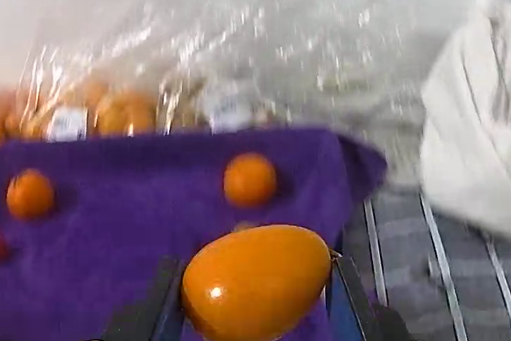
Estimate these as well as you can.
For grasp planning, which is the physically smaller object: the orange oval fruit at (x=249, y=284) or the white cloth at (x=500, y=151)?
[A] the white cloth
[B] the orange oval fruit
B
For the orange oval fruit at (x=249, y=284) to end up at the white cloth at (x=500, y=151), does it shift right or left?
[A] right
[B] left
A
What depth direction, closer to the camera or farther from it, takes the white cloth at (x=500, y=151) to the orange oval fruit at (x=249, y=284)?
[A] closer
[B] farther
A
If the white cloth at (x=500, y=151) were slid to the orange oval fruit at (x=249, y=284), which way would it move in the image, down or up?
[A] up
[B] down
B
